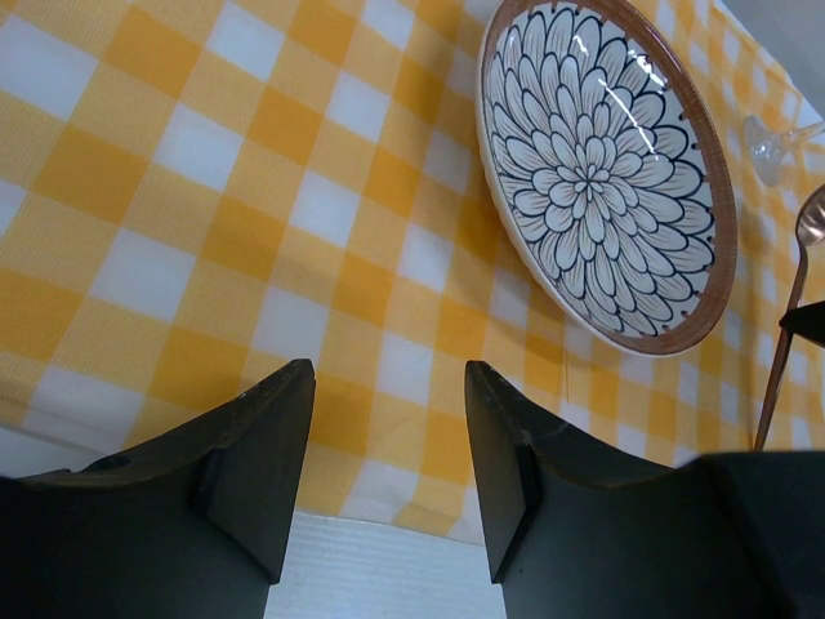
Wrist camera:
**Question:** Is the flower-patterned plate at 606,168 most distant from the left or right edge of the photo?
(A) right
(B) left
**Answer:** (B)

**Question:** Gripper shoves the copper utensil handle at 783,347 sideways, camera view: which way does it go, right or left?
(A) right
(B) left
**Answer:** (A)

